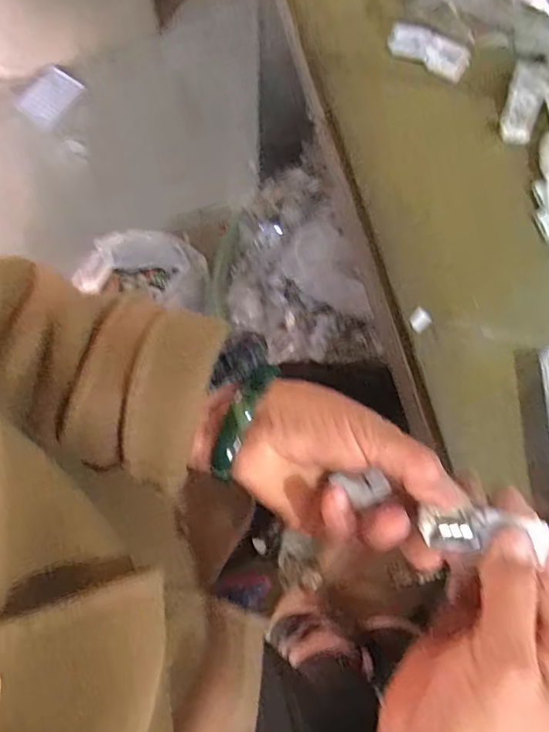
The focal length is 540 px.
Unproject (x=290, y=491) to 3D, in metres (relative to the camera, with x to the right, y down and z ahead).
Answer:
(0.008, 0.066, 0.284)

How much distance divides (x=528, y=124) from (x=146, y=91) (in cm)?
105.4

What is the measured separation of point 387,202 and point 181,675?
0.335 m

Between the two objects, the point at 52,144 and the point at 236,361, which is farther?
the point at 52,144

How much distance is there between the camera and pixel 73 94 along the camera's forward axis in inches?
46.63

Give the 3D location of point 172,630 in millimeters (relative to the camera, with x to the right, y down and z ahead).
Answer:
(-59, 153, 313)

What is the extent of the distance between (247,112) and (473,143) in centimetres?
93.4

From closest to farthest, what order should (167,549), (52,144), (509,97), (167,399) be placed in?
(167,399)
(167,549)
(509,97)
(52,144)

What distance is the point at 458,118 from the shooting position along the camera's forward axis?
39.2cm

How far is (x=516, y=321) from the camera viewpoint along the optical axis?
0.365m

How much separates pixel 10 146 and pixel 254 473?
116.2 cm

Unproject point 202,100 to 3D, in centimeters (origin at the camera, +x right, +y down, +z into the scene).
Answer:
(-15.9, -58.8, 121.2)

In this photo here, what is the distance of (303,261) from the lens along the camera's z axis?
674 mm

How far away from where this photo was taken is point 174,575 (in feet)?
1.092

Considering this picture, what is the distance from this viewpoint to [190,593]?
1.091 feet

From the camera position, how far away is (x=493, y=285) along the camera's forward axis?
0.371 meters

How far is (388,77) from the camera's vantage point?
15.84 inches

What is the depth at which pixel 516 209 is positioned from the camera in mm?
377

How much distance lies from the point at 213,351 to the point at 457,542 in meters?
0.150

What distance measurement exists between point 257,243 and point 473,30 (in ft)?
1.608

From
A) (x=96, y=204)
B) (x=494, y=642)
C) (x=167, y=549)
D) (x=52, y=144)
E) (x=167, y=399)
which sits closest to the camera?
(x=494, y=642)

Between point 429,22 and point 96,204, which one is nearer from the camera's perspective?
point 429,22

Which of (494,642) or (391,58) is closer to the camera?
(494,642)
